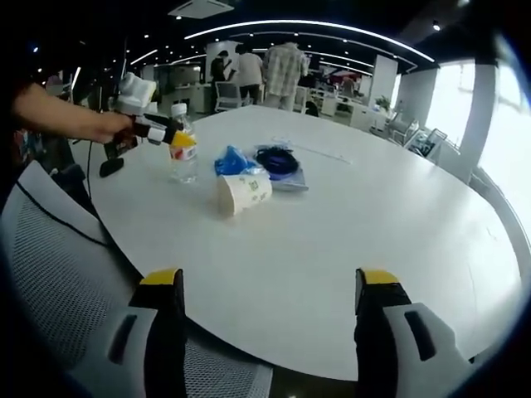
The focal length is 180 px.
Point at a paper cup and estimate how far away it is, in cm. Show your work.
Location: (242, 191)
Edges: (243, 175), (245, 207)
Size in the image = √((245 - 243)² + (207 - 175)²) = 32 px
Actual size ≈ 5.6 cm
Depth = focal length · actual size / size in the image = 180 · 5.6 / 32 = 31.5 cm
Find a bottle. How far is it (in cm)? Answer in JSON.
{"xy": [183, 157], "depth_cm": 32.3}
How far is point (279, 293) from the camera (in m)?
0.20
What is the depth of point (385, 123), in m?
2.31
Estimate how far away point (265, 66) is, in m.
1.73
